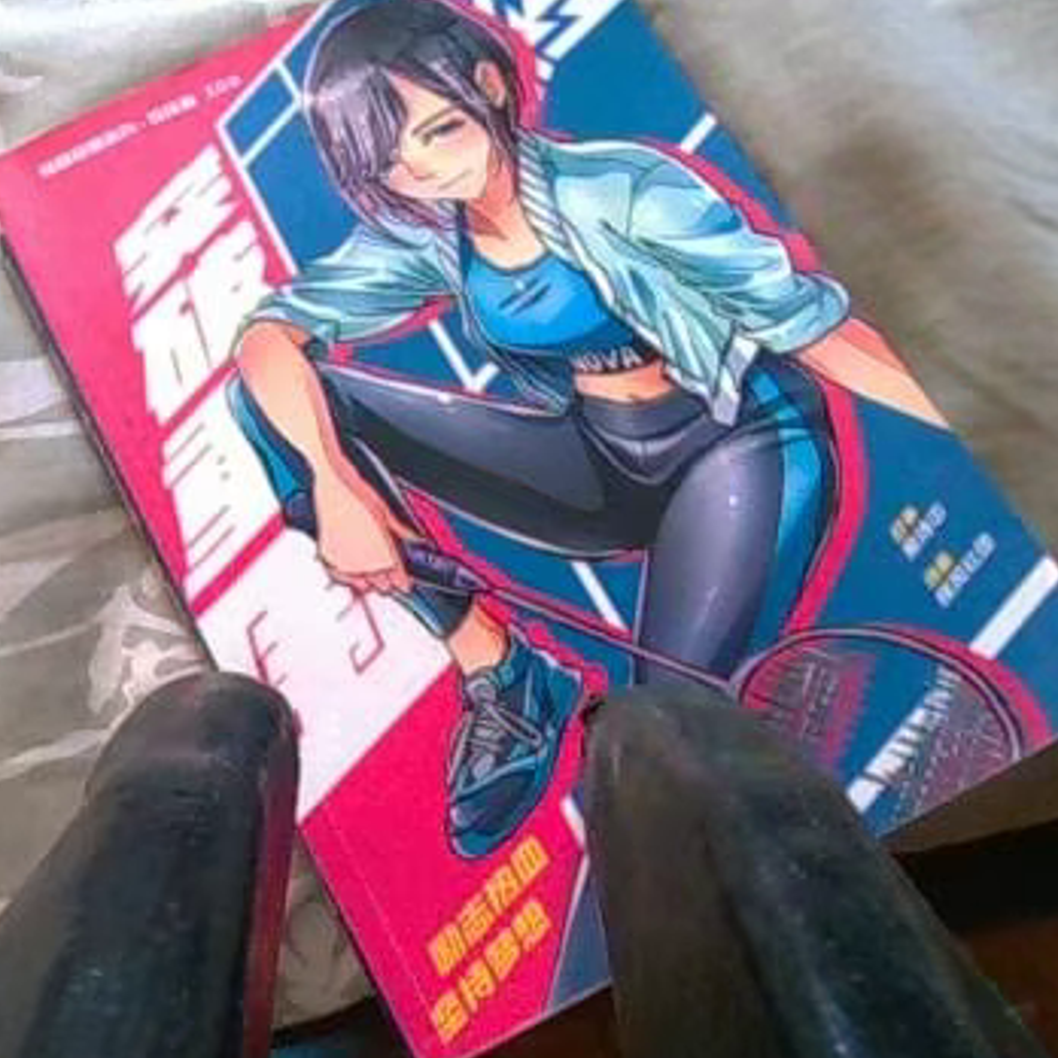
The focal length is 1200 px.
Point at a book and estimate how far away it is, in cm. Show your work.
Pixel: (487, 399)
Endpoints: (198, 624), (847, 293)
Span in the image = sqrt((847 - 198)^2 + (624 - 293)^2) = 729 px
Actual span: about 14.6 cm
Distance = focal length * actual span / span in the image = 1200 * 14.6 / 729 = 24.0 cm
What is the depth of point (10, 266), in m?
0.253
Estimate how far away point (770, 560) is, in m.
0.227
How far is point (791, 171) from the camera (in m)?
0.253
